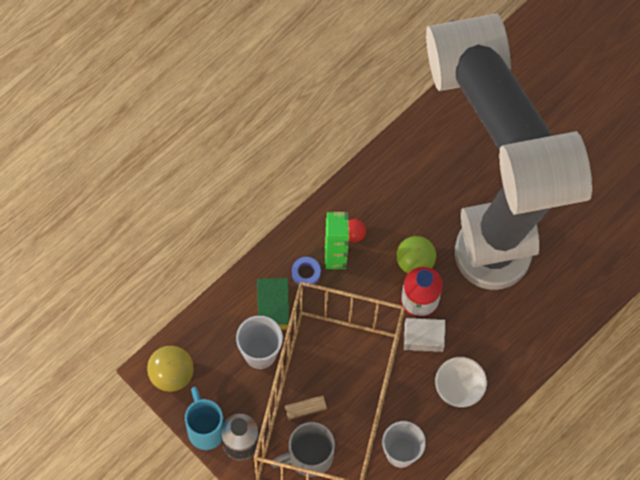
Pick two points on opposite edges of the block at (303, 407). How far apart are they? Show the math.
Actual size ≈ 6.9 cm
Edge pixels: (287, 412), (324, 402)
Size in pixels = √((324 - 287)² + (412 - 402)²) = 38 px
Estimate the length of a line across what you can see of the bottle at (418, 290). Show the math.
Actual size ≈ 6.6 cm
Edge pixels: (403, 287), (439, 296)
Size in pixels = √((439 - 403)² + (296 - 287)²) = 37 px
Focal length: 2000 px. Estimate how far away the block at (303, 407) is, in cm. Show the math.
Distance from the camera = focal length · actual size / size in pixels = 2000 · 6.9 / 38 = 363.2 cm
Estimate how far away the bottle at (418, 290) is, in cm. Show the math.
Distance from the camera = focal length · actual size / size in pixels = 2000 · 6.6 / 37 = 356.8 cm
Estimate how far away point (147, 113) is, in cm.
468.5
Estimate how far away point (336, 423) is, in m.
3.62
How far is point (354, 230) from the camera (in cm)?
369.4
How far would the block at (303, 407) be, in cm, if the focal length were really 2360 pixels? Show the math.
Distance from the camera = focal length · actual size / size in pixels = 2360 · 6.9 / 38 = 428.5 cm
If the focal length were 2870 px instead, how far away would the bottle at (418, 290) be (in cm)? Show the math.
Distance from the camera = focal length · actual size / size in pixels = 2870 · 6.6 / 37 = 511.9 cm
